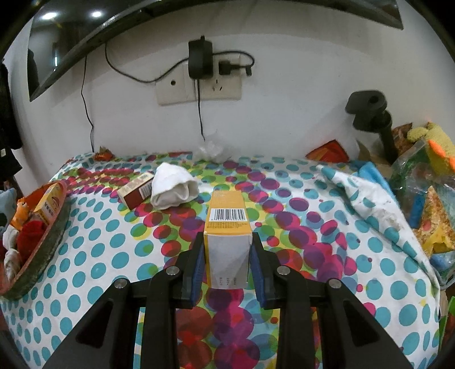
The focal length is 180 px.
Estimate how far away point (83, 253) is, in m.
0.167
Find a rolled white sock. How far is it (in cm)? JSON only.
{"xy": [173, 187], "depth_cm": 21.6}
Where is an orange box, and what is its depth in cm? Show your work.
Pixel: (227, 227)
Opposite edges: (204, 239), (251, 239)
Apparent span = 251 - 204 = 47 px
True span ≈ 2.8 cm
Distance = focal length * true span / apparent span = 180 * 2.8 / 47 = 10.7 cm
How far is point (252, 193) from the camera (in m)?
0.249
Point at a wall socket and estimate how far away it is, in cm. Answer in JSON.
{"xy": [217, 92], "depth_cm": 27.9}
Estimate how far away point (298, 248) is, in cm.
16.9
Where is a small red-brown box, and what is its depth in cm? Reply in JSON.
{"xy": [136, 190], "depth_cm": 23.2}
